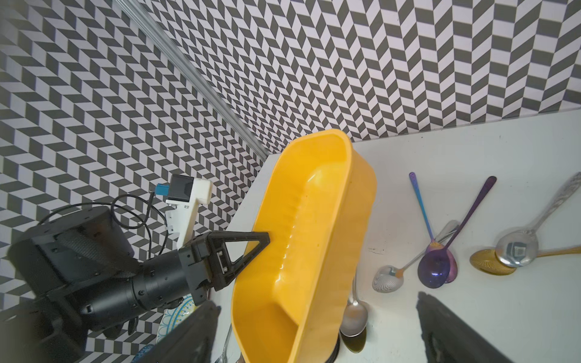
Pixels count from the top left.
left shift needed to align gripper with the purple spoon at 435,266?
No.
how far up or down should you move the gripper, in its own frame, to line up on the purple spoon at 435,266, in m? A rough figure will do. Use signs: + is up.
-0.14
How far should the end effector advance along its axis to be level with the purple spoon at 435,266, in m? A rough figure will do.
0.16
